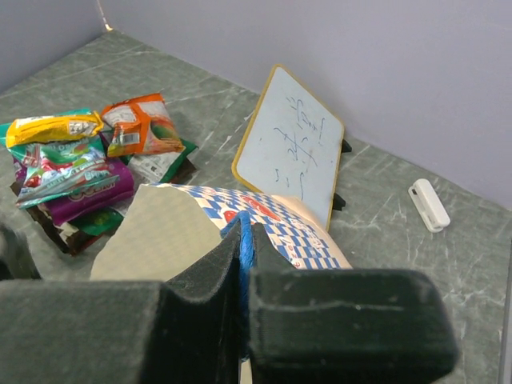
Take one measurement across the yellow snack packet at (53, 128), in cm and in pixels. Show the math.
Actual span ≈ 3.9 cm
Endpoints: (51, 115), (55, 140)
Span in pixels = sqrt((55 - 51)^2 + (140 - 115)^2) = 25 px
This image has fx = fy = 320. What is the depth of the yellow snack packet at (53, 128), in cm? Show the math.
Depth = focal length * actual span / span in pixels = 320 * 3.9 / 25 = 49.9 cm
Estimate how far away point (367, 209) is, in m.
0.621
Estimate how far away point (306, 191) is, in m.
0.556
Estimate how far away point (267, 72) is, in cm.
73.2
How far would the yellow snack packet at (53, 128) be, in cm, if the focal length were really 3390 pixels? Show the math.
Depth = focal length * actual span / span in pixels = 3390 * 3.9 / 25 = 528.8 cm
